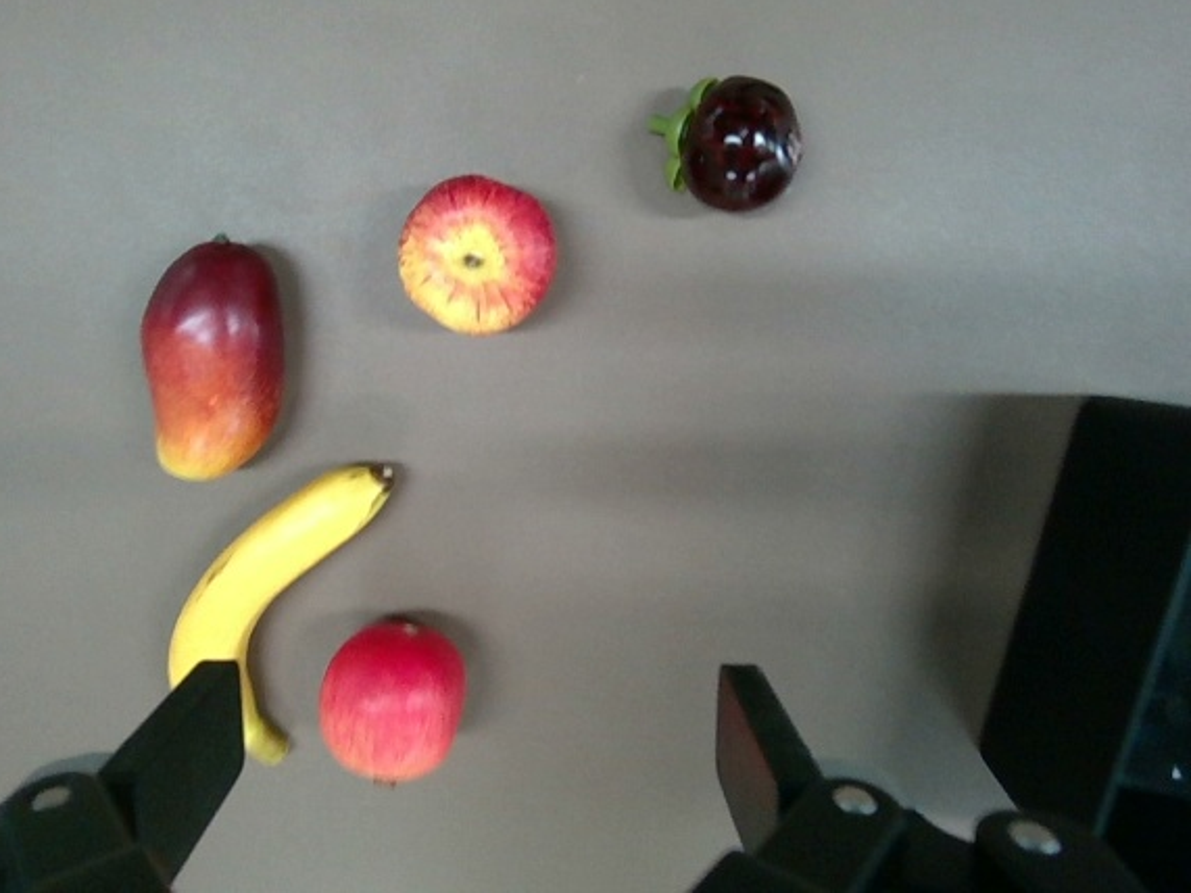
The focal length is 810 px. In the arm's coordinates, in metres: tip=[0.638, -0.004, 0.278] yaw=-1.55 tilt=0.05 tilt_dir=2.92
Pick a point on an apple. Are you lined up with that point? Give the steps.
Apple: pixel (478, 240)
Going straight down, the gripper lands at: (517, 445)
Gap right in the picture ≈ -0.013 m
Gap up in the picture ≈ 0.106 m
Picture right, in the arm's axes = (cos(yaw), sin(yaw)) = (cos(-1.55), sin(-1.55)) = (0.021, -1.000)
Picture up, in the arm's axes = (-sin(yaw), cos(yaw)) = (1.000, 0.021)
Move = gap right · picture right + gap up · picture up = -0.013 · (0.021, -1.000) + 0.106 · (1.000, 0.021) = (0.106, 0.015) m
Goal = tip + move = (0.638, -0.004) + (0.106, 0.015) = (0.744, 0.011) m
Length of the move = √(0.106² + 0.015²) = 0.107 m
Lined up (within 0.02 m)? 0.107 ≥ 0.02, so no
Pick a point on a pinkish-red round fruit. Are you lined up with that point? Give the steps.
Pinkish-red round fruit: pixel (395, 683)
Going straight down, the gripper lands at: (517, 445)
Gap right in the picture ≈ -0.061 m
Gap up in the picture ≈ -0.109 m
Picture right, in the arm's axes = (cos(yaw), sin(yaw)) = (cos(-1.55), sin(-1.55)) = (0.021, -1.000)
Picture up, in the arm's axes = (-sin(yaw), cos(yaw)) = (1.000, 0.021)
Move = gap right · picture right + gap up · picture up = -0.061 · (0.021, -1.000) + (-0.109) · (1.000, 0.021) = (-0.110, 0.059) m
Goal = tip + move = (0.638, -0.004) + (-0.110, 0.059) = (0.528, 0.055) m
Length of the move = √((-0.110)² + 0.059²) = 0.125 m
Lined up (within 0.02 m)? 0.125 ≥ 0.02, so no
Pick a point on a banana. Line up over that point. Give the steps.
Banana: pixel (330, 508)
Going straight down, the gripper lands at: (517, 445)
Gap right in the picture ≈ -0.096 m
Gap up in the picture ≈ -0.025 m
Picture right, in the arm's axes = (cos(yaw), sin(yaw)) = (cos(-1.55), sin(-1.55)) = (0.021, -1.000)
Picture up, in the arm's axes = (-sin(yaw), cos(yaw)) = (1.000, 0.021)
Move = gap right · picture right + gap up · picture up = -0.096 · (0.021, -1.000) + (-0.025) · (1.000, 0.021) = (-0.027, 0.095) m
Goal = tip + move = (0.638, -0.004) + (-0.027, 0.095) = (0.611, 0.091) m
Length of the move = √((-0.027)² + 0.095²) = 0.099 m
Already lined up (within 0.02 m)? 0.099 ≥ 0.02, so no
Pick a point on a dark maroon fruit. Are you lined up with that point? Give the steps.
Dark maroon fruit: pixel (735, 140)
Going straight down, the gripper lands at: (517, 445)
Gap right in the picture ≈ 0.103 m
Gap up in the picture ≈ 0.149 m
Picture right, in the arm's axes = (cos(yaw), sin(yaw)) = (cos(-1.55), sin(-1.55)) = (0.021, -1.000)
Picture up, in the arm's axes = (-sin(yaw), cos(yaw)) = (1.000, 0.021)
Move = gap right · picture right + gap up · picture up = 0.103 · (0.021, -1.000) + 0.149 · (1.000, 0.021) = (0.151, -0.100) m
Goal = tip + move = (0.638, -0.004) + (0.151, -0.100) = (0.789, -0.104) m
Length of the move = √(0.151² + (-0.100)²) = 0.181 m
Lined up (within 0.02 m)? 0.181 ≥ 0.02, so no
